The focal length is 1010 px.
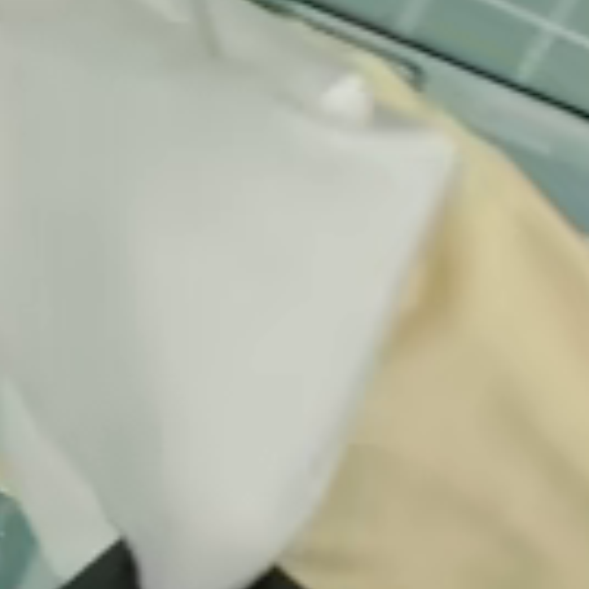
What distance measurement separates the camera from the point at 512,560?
47.0cm

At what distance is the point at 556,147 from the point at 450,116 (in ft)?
0.156

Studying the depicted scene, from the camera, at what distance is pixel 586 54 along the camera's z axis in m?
0.429

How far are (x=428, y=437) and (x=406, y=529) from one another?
0.044 meters

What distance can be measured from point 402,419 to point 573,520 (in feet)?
0.305

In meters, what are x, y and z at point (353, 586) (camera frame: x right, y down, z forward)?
(0.027, 0.133, 0.458)

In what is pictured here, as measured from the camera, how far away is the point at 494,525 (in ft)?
1.525

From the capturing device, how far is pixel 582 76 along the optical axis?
0.430 meters

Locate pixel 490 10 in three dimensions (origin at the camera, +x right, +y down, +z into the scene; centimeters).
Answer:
(7.6, -11.1, 41.9)

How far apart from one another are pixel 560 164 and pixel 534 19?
0.195ft

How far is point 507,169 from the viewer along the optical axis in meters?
0.429

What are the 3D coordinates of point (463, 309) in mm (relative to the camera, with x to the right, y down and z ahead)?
(71, 7, 439)

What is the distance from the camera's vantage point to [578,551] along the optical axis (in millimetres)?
472

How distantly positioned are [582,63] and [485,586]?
232mm

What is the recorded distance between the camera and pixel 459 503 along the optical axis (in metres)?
0.461

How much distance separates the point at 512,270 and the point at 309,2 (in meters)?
0.139

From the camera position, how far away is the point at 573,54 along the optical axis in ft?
1.404

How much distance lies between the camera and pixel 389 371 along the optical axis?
1.455 ft
